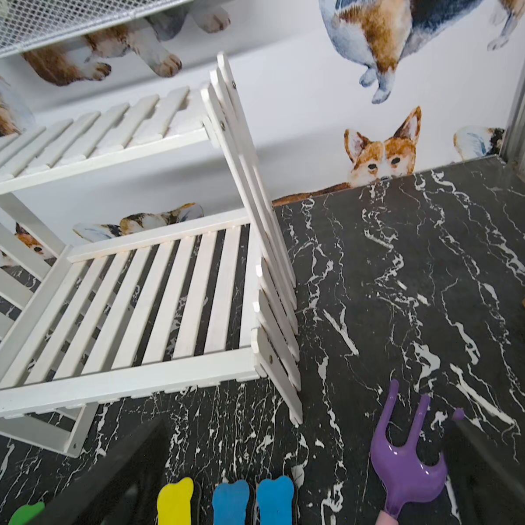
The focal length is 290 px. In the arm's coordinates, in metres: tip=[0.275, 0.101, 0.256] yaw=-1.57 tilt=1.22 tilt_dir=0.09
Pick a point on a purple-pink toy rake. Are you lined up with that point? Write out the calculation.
Purple-pink toy rake: at (413, 482)
Where the gripper would land, going straight down: (367, 516)
Error right in the picture ≈ 0.046 m
Error up in the picture ≈ 0.023 m
Picture right, in the arm's axes = (cos(yaw), sin(yaw)) = (cos(-1.57), sin(-1.57)) = (0.001, -1.000)
Picture up, in the arm's axes = (-sin(yaw), cos(yaw)) = (1.000, 0.001)
Move = error right × picture right + error up × picture up = 0.046 × (0.001, -1.000) + 0.023 × (1.000, 0.001) = (0.023, -0.046) m
Goal = tip + move = (0.275, 0.101) + (0.023, -0.046) = (0.298, 0.055) m
Distance to move = √(0.023² + (-0.046)²) = 0.051 m
Lined up (within 0.02 m)? 0.051 ≥ 0.02, so no
